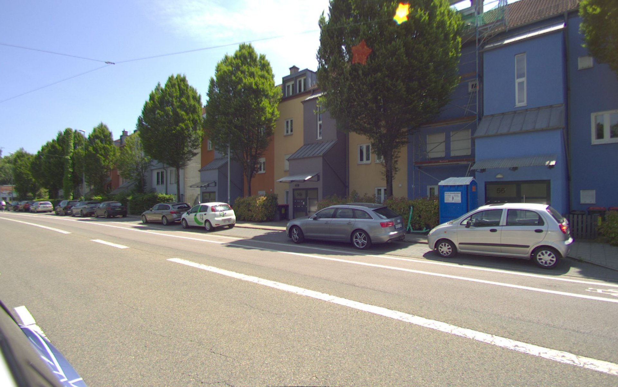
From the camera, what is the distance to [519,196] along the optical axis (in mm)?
12566

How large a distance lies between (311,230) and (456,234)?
16.9 feet

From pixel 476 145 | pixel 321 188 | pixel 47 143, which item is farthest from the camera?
pixel 47 143

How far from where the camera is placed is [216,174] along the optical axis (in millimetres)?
26929

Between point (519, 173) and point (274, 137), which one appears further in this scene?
point (274, 137)

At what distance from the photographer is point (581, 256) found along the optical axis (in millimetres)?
8420

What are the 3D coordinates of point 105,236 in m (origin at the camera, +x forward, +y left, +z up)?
(13.75, 8.53, -1.84)

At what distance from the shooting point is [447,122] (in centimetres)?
1593

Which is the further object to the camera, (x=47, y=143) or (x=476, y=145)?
(x=47, y=143)

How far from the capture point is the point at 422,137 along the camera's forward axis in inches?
692

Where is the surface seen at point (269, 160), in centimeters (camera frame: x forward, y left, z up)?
(2624, 286, 255)

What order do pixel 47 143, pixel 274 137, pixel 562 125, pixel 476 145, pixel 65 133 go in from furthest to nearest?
pixel 47 143, pixel 65 133, pixel 274 137, pixel 476 145, pixel 562 125

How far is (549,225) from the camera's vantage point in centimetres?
762

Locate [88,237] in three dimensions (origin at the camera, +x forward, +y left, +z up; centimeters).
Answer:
(1309, 881, -178)

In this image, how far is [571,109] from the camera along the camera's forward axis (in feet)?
44.0

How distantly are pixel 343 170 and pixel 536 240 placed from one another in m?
13.6

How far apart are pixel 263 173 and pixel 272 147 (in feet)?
7.51

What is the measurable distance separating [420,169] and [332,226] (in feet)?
27.9

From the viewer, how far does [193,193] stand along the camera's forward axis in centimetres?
3440

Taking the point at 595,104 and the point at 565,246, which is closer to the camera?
the point at 565,246

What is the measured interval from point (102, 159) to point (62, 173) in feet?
42.0

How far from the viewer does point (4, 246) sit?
35.2 feet

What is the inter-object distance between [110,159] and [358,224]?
41.2 metres
